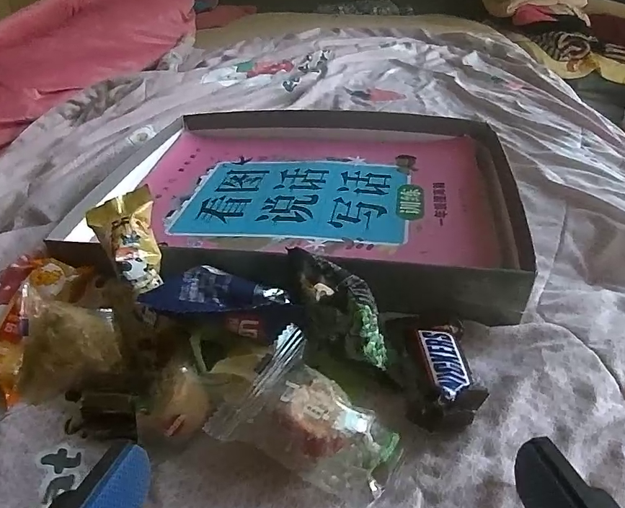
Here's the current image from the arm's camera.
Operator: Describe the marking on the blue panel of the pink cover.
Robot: Large dark Chinese characters
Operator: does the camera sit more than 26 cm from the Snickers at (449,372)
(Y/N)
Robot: N
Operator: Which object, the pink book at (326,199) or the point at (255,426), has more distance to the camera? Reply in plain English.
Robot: Farther: the pink book at (326,199)
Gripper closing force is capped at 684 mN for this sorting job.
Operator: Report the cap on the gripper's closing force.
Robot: 684 mN
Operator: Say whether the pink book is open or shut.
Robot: The pink book is shut.
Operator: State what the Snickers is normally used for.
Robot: It is a sweet snack for eating.
